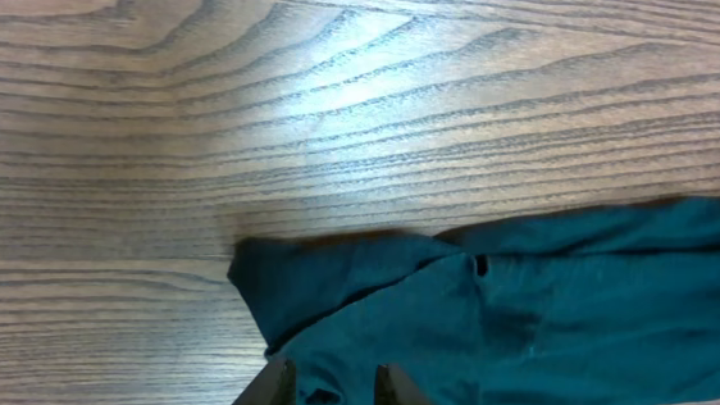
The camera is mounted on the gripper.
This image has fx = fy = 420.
<question>Left/right offset of the navy garment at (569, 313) with respect to the end effector? A rough figure will do.</question>
<answer>About 0.14 meters right.</answer>
<question>Need depth of the navy garment from the camera. A rough figure will do.</question>
<answer>Maybe 0.26 meters.</answer>
